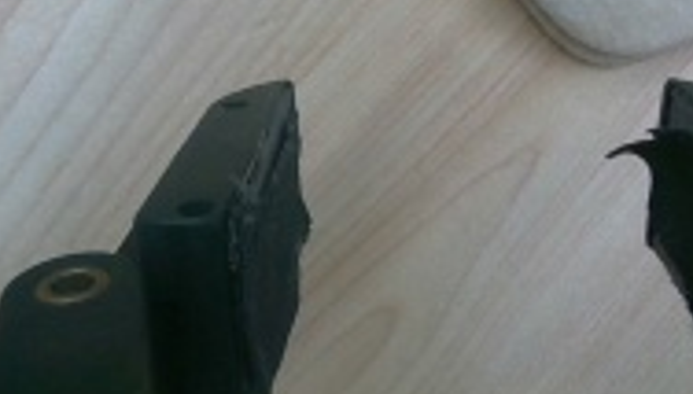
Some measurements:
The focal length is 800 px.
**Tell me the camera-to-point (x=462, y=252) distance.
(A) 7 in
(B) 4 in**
A

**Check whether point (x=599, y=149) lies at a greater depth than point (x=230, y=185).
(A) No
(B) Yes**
B

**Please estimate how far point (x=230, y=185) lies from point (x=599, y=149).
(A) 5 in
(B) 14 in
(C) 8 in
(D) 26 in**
A

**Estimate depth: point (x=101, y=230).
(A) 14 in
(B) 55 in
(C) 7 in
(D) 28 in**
C

